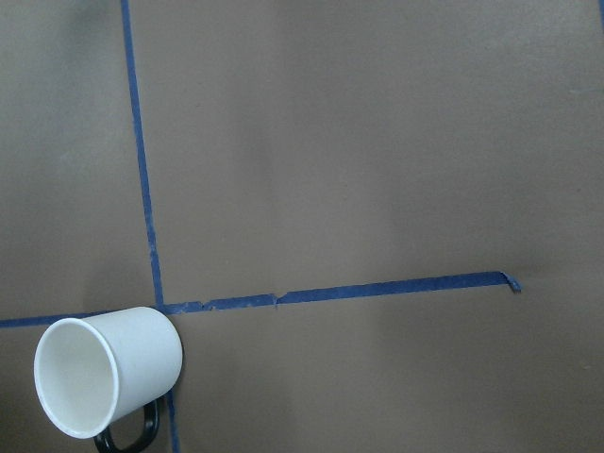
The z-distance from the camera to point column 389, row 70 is 13 in.
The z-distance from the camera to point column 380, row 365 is 13 in.
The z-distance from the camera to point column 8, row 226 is 20 in.
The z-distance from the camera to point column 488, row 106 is 12 in.
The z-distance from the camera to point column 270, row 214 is 15 in.
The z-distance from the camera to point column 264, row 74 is 15 in.
